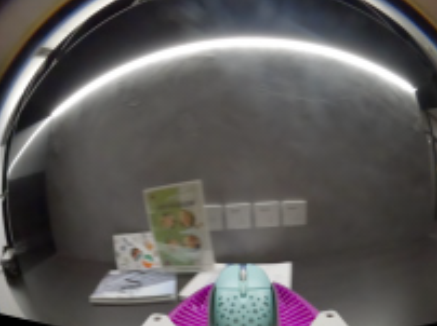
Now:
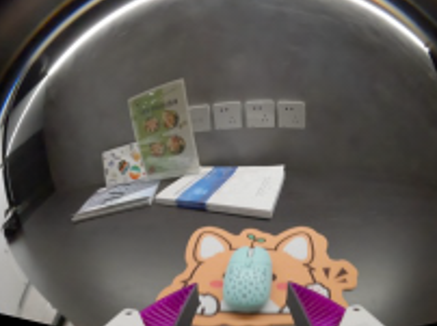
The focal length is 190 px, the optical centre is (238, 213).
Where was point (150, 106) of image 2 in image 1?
[167, 203]
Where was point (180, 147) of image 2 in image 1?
[196, 246]
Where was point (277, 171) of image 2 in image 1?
[286, 268]
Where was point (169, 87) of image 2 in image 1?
[186, 186]
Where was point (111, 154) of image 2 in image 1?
[123, 239]
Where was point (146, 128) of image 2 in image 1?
[162, 223]
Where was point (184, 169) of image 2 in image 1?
[200, 265]
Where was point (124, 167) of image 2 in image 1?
[137, 254]
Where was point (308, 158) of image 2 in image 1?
[308, 249]
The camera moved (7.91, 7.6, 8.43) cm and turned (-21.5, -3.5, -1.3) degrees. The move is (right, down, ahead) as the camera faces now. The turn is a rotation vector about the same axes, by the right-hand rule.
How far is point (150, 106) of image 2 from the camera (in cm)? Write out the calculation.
Match in image 1: (167, 203)
Lens distortion: too large to triangulate
Estimated depth ≈ 48.4 cm
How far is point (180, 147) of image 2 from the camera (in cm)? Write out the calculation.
Match in image 1: (196, 246)
Lens distortion: too large to triangulate
Estimated depth ≈ 55.1 cm
